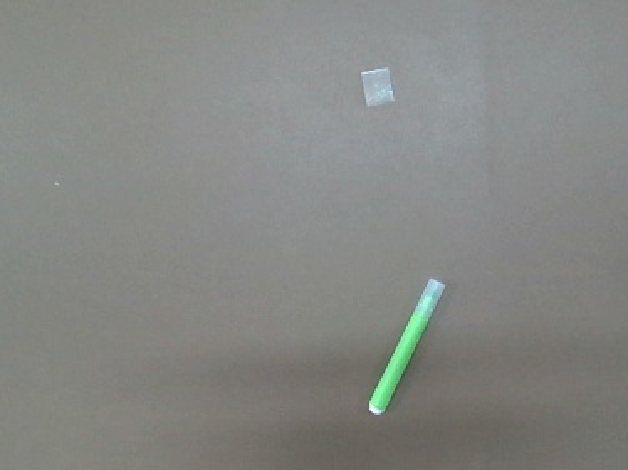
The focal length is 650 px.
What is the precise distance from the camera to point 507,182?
55.6 centimetres

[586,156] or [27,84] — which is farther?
[27,84]

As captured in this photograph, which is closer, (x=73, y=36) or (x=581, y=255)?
(x=581, y=255)

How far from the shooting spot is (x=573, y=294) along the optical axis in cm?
55.4

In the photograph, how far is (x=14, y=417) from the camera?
0.623 meters

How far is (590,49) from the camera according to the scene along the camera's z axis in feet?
1.777

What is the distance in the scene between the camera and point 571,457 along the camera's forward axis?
0.561 metres

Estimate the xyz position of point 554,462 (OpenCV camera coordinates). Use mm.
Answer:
(217, 205, 563)

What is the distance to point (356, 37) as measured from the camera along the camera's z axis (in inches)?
22.24

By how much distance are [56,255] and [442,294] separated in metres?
0.352

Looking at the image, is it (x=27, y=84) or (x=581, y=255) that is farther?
(x=27, y=84)

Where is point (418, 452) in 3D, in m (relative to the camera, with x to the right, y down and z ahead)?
(0.096, 0.198, 0.577)

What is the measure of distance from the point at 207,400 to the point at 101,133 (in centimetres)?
25.9

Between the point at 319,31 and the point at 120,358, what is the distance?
345mm

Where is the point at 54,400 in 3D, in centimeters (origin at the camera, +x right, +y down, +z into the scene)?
(-24.3, 15.6, 61.7)

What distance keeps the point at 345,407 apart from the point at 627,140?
13.33 inches

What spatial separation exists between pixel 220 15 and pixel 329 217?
0.648ft

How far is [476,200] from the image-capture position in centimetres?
56.0

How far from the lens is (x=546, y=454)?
22.19 inches

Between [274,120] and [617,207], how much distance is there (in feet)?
1.002

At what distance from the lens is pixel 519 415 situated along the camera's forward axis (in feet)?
1.852
